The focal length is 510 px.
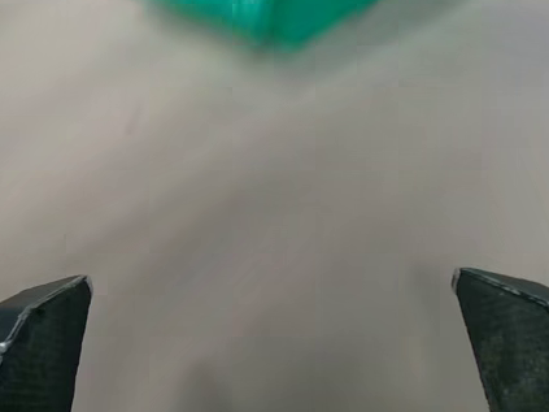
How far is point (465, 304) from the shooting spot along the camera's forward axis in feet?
0.33

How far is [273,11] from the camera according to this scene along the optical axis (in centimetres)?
18.0

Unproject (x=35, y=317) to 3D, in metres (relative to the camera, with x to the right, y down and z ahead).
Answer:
(-0.035, 0.016, 0.071)

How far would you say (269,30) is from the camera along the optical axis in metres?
0.18

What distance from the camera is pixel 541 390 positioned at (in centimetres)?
7.6

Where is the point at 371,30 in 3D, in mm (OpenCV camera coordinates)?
(40, -72, 219)

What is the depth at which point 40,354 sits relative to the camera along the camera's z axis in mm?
72

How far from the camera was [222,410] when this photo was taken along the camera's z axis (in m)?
0.11

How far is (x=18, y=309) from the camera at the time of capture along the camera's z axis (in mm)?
71

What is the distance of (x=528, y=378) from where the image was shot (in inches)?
3.13

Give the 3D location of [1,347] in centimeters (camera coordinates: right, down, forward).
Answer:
(-3.5, 1.8, 6.2)

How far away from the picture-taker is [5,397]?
0.200 feet
